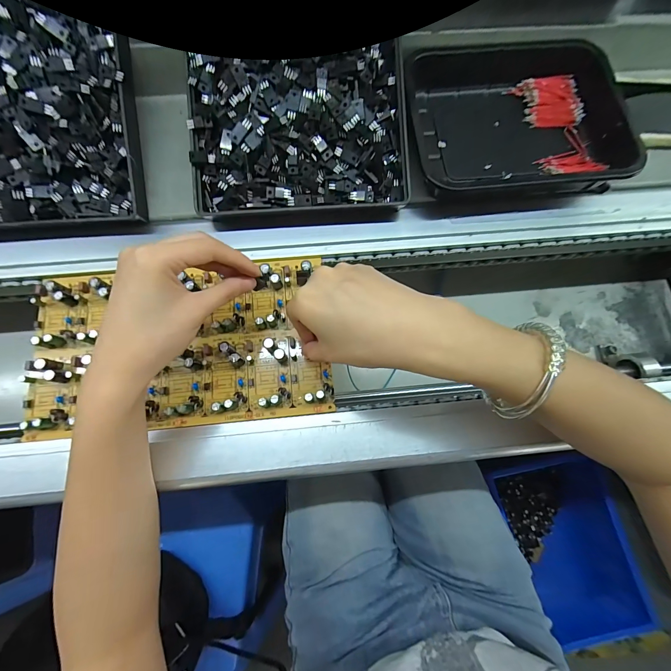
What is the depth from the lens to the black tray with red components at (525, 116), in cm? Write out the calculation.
Opposite edges: (413, 129), (629, 116)
Physical span across the line of sight: about 22.8 cm
Apparent span = sqrt((629 - 413)^2 + (129 - 116)^2) = 216 px
Focal length: about 320 px
Depth = focal length * physical span / apparent span = 320 * 22.8 / 216 = 33.8 cm
